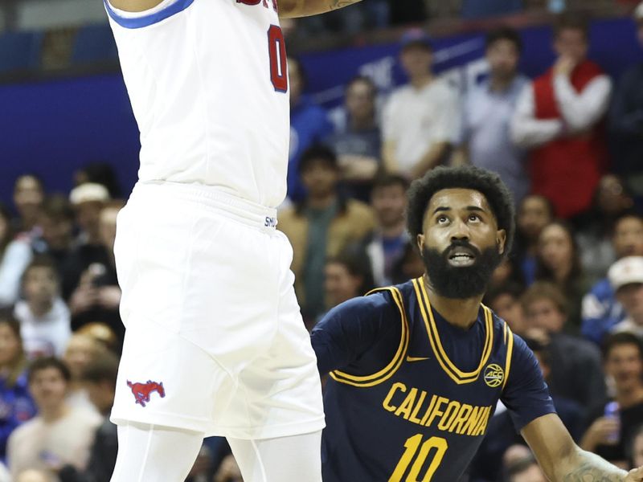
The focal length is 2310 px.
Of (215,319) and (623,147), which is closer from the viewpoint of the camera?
(215,319)

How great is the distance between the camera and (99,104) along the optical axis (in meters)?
20.7

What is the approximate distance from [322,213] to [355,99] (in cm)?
134

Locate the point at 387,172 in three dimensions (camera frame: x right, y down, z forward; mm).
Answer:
(489, -513, 17281)

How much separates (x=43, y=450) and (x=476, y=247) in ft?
23.0

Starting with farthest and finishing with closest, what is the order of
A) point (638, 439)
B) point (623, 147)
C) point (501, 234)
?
point (623, 147) > point (638, 439) > point (501, 234)

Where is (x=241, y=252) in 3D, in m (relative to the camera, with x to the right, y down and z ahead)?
(-0.21, 0.03, 6.15)

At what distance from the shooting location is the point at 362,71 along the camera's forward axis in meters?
18.7

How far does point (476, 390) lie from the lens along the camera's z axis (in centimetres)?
827

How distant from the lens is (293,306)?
6.44m

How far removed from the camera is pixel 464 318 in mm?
8289

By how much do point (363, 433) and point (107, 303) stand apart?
881 cm

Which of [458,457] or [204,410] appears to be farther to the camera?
[458,457]

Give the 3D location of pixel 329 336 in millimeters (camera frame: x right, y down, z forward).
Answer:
(28, 316, 7602)

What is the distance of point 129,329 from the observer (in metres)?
6.07

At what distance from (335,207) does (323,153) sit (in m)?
0.40

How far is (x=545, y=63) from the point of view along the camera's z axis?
692 inches

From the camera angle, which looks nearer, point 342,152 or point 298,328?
point 298,328

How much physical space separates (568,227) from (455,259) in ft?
23.8

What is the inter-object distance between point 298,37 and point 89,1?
4.85m

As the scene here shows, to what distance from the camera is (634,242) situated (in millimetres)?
14633

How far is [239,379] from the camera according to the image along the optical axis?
6.22m

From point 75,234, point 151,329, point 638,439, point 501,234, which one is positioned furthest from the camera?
point 75,234
